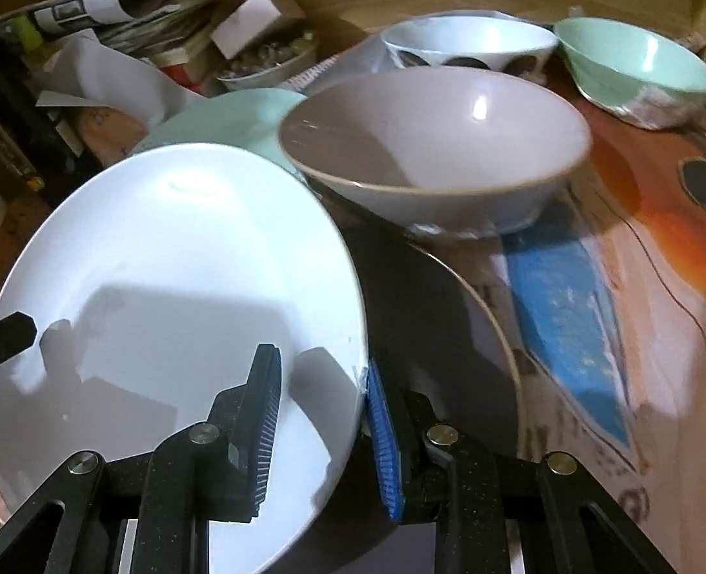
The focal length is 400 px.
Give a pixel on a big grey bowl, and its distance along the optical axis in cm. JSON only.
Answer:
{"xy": [437, 143], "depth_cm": 23.6}

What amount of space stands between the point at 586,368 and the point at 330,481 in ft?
0.363

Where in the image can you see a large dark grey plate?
(450,325)

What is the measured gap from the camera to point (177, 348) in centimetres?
15.4

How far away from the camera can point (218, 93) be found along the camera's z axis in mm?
338

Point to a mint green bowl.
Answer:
[637, 67]

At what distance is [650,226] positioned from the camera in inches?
6.84

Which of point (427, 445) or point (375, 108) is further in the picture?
point (375, 108)

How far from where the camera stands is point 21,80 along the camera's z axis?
0.733 feet

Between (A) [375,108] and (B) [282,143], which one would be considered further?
(A) [375,108]

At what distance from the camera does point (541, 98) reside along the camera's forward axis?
18.9 centimetres

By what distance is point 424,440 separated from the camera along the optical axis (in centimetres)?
8.0

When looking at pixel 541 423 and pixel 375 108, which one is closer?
pixel 541 423

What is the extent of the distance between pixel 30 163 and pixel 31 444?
0.271 m

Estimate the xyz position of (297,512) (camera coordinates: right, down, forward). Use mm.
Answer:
(-14, 64, 100)

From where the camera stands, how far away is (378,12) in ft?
1.094

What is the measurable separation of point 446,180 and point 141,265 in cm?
17.6

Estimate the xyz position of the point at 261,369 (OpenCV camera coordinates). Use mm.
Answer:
(-25, 23, 105)

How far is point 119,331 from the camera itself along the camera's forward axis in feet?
0.535

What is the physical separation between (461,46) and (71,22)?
1.223 ft

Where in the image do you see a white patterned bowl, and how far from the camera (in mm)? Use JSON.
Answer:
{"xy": [470, 41], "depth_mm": 304}
